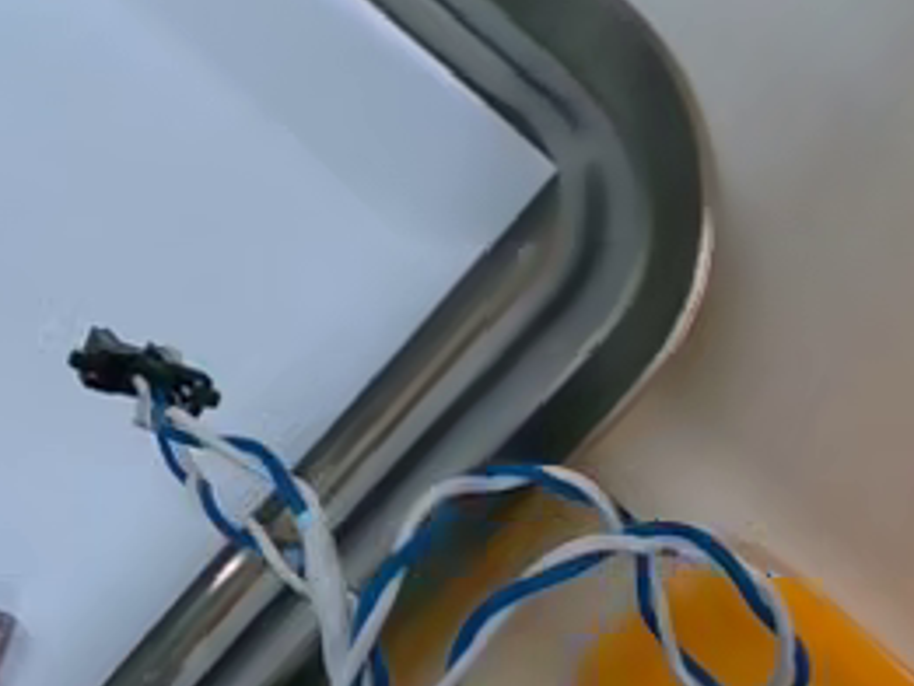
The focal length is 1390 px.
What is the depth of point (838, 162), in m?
0.225
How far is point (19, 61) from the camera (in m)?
0.228
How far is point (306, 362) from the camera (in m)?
0.235
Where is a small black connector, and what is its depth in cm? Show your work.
Pixel: (99, 365)
Opposite edges: (76, 352), (220, 397)
Apparent span = sqrt((220 - 76)**2 + (397 - 352)**2) = 151 px
Real span ~ 2.6 cm
Depth = focal length * real span / apparent span = 1390 * 2.6 / 151 = 23.9 cm
